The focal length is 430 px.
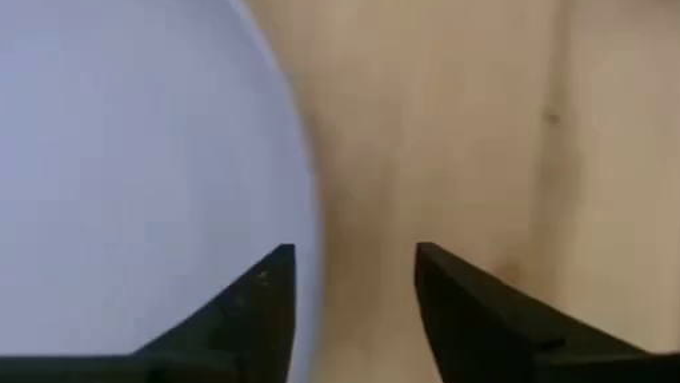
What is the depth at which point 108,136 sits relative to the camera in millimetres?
154

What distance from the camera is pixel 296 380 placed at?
0.155 meters

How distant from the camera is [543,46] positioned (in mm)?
158

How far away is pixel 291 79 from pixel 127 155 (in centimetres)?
6.7

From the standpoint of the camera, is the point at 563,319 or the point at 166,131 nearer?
the point at 563,319

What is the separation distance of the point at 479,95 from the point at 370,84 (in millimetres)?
40

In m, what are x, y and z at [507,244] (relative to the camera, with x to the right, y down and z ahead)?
(0.059, 0.019, 0.156)

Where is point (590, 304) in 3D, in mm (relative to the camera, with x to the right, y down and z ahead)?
(86, 39, 153)

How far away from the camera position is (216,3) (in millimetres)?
137

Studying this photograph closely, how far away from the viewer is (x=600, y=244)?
0.154m

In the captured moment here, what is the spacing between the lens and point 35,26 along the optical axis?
0.156 m

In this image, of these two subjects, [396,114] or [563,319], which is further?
[396,114]

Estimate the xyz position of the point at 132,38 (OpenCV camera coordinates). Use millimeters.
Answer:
(-74, -55, 149)

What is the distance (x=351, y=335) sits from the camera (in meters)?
0.158

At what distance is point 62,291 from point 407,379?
129mm

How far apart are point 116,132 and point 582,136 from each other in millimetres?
167

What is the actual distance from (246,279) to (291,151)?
6.5 cm

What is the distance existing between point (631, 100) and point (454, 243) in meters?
0.080

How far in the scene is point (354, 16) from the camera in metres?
0.163

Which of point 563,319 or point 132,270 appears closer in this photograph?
point 563,319

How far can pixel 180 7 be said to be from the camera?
0.142m
